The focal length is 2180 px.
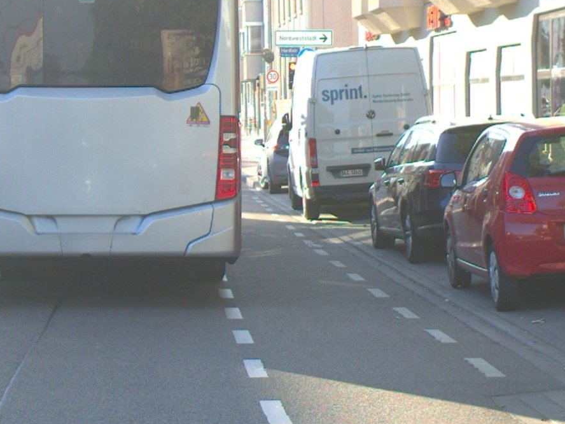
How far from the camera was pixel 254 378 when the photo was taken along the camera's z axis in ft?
43.0

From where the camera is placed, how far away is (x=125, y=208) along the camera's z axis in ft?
56.6

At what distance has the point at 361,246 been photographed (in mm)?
26316

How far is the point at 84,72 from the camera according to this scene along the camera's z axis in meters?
17.2

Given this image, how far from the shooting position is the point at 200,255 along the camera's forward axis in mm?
17352

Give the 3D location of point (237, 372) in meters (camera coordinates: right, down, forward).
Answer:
(-0.28, 0.97, 13.38)

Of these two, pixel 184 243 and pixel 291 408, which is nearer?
pixel 291 408

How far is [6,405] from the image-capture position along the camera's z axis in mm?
11662

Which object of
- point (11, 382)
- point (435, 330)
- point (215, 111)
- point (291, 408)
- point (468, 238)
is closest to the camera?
point (291, 408)

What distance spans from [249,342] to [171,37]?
3.19 metres

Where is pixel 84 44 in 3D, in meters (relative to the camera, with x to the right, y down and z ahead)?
(-1.57, -1.32, 17.24)

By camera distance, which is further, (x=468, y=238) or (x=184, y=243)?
(x=468, y=238)

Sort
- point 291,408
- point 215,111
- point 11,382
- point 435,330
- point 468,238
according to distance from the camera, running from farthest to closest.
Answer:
1. point 468,238
2. point 215,111
3. point 435,330
4. point 11,382
5. point 291,408

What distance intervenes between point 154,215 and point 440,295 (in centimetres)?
309

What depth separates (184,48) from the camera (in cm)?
1729

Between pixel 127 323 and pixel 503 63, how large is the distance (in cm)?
2996

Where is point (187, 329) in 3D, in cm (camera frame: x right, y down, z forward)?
(-69, 85, 1592)

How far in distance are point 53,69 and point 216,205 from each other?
1.68 metres

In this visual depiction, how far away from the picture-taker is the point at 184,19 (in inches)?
680

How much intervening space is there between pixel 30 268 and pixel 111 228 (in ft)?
5.01

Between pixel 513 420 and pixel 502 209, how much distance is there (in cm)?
621

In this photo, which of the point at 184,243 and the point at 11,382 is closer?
the point at 11,382

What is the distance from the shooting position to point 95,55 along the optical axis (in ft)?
56.5
